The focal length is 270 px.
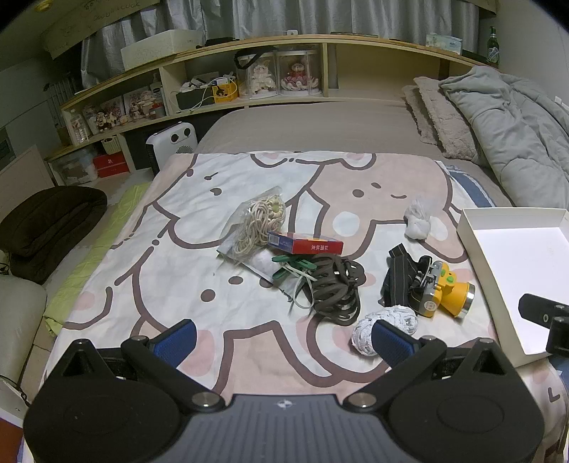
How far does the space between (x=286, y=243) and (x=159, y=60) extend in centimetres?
108.6

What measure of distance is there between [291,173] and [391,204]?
0.717 ft

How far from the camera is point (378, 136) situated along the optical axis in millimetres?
731

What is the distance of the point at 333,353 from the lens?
0.913ft

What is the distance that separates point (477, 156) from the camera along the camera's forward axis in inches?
24.51

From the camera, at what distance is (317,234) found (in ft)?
1.378

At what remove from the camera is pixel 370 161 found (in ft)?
1.850

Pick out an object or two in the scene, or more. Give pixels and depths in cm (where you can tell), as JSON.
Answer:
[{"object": "dark cushion", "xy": [46, 221]}, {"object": "white heater", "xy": [173, 144], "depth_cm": 95.7}, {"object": "yellow headlamp", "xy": [446, 294], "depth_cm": 29.5}, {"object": "red box", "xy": [305, 244], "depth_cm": 32.8}, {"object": "wooden shelf", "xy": [379, 70], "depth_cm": 100.5}, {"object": "cartoon-print sheet", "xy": [149, 256], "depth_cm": 38.8}]

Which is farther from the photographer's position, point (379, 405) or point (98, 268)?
point (98, 268)

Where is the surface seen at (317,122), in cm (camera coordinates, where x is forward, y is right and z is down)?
(80.4, 11.2, -46.1)

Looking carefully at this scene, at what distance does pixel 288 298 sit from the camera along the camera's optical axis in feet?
1.106

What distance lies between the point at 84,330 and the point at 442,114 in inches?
41.17

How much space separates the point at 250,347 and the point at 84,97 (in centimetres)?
149.1

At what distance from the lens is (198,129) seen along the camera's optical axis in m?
1.051

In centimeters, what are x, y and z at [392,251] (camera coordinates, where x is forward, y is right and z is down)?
(36.2, 15.7, -1.2)

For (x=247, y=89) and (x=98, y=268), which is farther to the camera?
(x=247, y=89)

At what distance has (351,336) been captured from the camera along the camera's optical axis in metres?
0.294

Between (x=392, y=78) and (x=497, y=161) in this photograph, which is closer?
(x=497, y=161)
